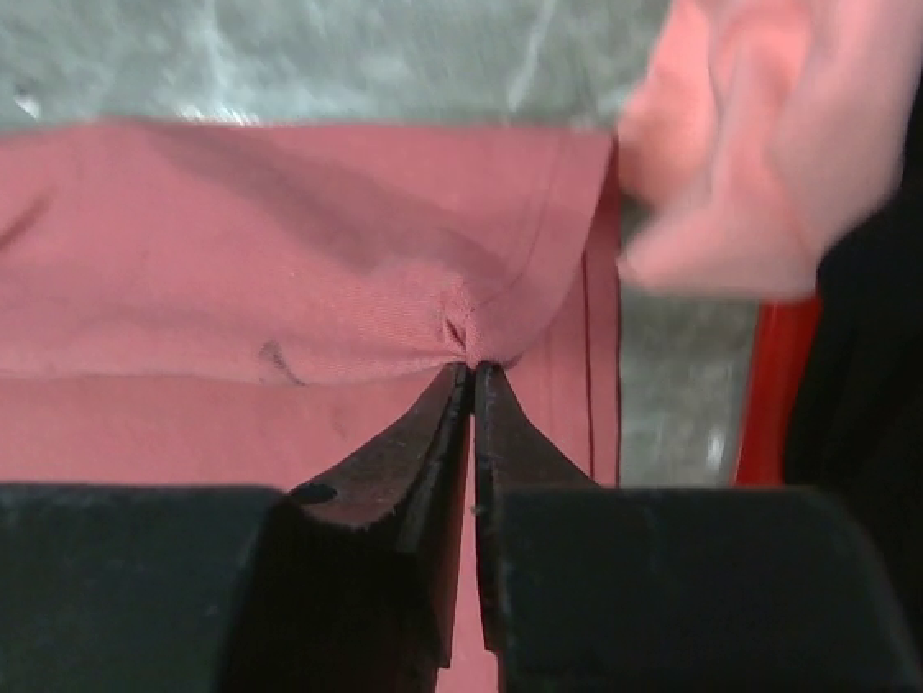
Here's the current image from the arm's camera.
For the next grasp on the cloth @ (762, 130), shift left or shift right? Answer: Right
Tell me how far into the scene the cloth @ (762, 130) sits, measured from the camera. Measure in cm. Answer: 15.5 centimetres
